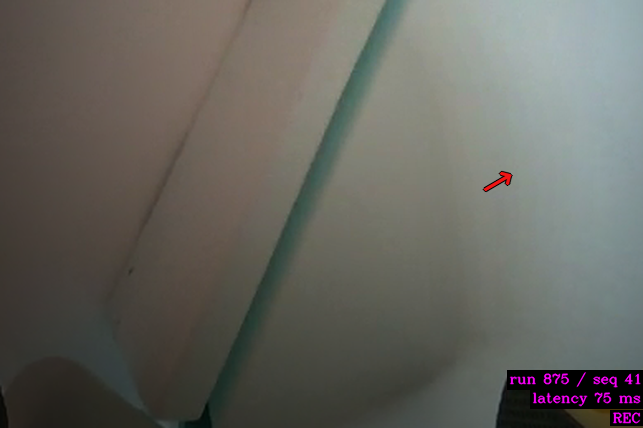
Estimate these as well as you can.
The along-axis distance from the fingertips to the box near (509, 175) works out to 2.2 centimeters.
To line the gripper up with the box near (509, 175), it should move 4.1 centimeters to the right and 2.5 centimeters up.
